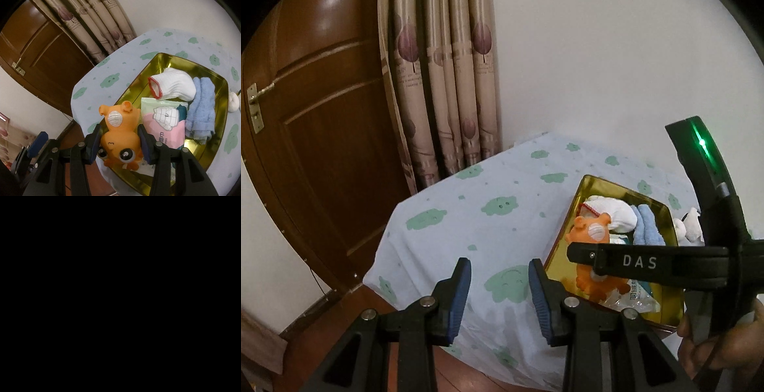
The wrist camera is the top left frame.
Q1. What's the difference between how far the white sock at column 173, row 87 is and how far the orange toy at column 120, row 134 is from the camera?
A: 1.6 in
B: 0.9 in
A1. A

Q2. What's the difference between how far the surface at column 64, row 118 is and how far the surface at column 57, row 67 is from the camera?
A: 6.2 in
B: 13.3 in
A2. B

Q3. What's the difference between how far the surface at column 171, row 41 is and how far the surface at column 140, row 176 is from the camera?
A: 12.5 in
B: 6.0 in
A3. B

